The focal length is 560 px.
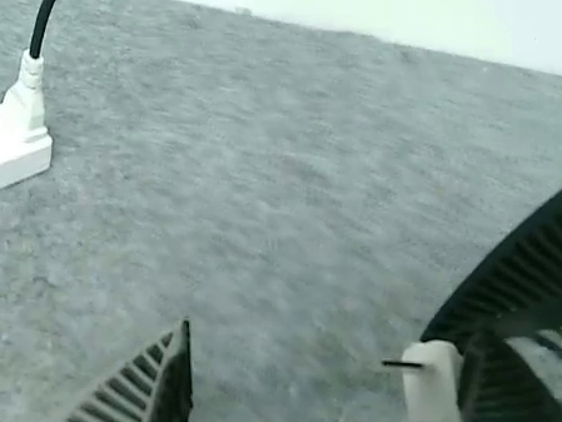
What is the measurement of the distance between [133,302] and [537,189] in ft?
1.114

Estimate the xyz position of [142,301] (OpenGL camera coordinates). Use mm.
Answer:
(-62, -40, -248)

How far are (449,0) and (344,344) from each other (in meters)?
0.378

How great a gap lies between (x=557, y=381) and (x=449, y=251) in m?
0.093

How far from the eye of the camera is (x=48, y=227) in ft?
0.837

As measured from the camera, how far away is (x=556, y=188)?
46.5 cm

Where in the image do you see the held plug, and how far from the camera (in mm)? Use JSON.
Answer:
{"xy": [423, 402], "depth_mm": 129}

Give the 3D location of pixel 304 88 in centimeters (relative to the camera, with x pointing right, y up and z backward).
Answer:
(1.7, 9.0, -42.3)

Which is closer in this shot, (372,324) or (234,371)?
(234,371)

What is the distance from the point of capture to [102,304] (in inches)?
9.41

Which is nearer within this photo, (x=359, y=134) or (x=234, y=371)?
(x=234, y=371)

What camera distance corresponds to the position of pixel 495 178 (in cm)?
43.9

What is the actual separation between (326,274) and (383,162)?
0.413 feet

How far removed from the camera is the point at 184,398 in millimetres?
110

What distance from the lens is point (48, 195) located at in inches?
10.53

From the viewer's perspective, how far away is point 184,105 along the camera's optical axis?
0.355 meters

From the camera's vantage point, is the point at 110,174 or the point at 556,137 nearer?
the point at 110,174

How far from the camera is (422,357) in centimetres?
13.2
